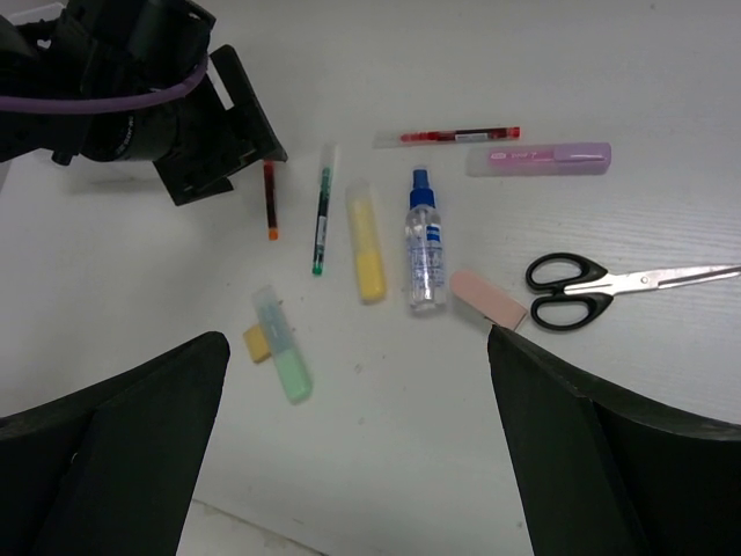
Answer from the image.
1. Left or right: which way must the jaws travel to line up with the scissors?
Right.
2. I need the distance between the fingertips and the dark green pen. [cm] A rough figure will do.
Approx. 37 centimetres.
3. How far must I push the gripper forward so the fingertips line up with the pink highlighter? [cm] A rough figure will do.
Approx. 24 centimetres.
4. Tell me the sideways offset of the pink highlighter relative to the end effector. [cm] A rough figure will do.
Right 17 centimetres.
